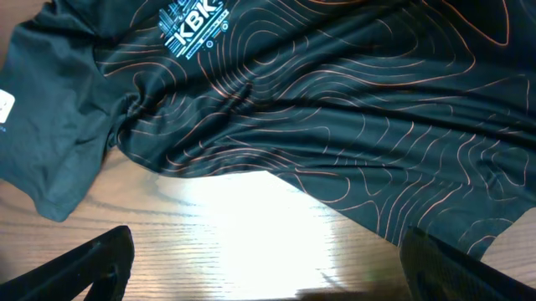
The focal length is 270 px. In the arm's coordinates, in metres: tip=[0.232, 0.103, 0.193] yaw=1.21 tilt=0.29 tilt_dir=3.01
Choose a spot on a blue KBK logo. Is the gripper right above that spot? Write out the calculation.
Blue KBK logo: pixel (193, 23)
Spot straight below the gripper: (279, 155)
Offset right in the picture ≈ -0.087 m
Offset up in the picture ≈ 0.133 m
Picture right, in the arm's axes = (cos(yaw), sin(yaw)) = (cos(1.21), sin(1.21)) = (0.353, 0.936)
Picture up, in the arm's axes = (-sin(yaw), cos(yaw)) = (-0.936, 0.353)
Move = offset right · picture right + offset up · picture up = -0.087 · (0.353, 0.936) + 0.133 · (-0.936, 0.353) = (-0.155, -0.034) m
Goal = tip + move = (0.232, 0.103) + (-0.155, -0.034) = (0.077, 0.069) m
Length of the move = √((-0.155)² + (-0.034)²) = 0.159 m
Lined up (within 0.02 m)? 0.159 ≥ 0.02, so no
